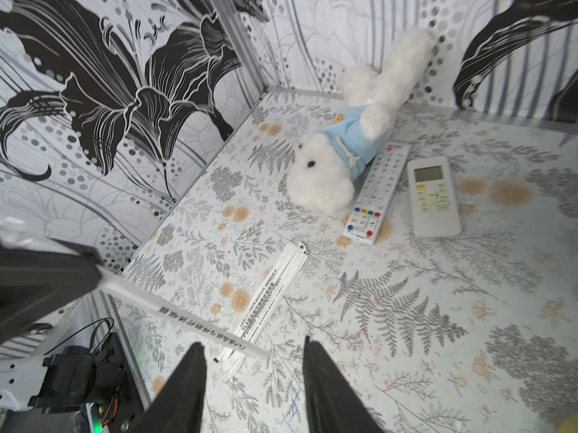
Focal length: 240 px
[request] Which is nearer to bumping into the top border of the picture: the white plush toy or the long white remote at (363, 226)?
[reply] the white plush toy
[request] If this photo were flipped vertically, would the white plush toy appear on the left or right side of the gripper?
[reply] right
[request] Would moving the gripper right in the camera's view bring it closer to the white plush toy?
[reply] yes
